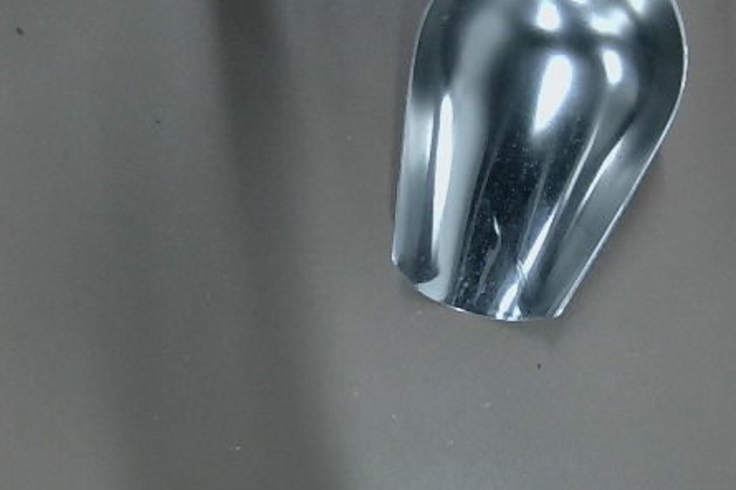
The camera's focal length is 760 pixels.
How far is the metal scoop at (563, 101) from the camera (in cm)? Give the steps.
Real size ~ 10.0 cm
Endpoints: (410, 73), (670, 122)
Size in the image = sqrt((670 - 410)**2 + (122 - 73)**2) = 265 px
Depth = focal length * real size / size in the image = 760 * 10.0 / 265 = 28.7 cm
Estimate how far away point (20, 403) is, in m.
0.318
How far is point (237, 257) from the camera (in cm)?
31.6
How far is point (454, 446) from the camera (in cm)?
32.4
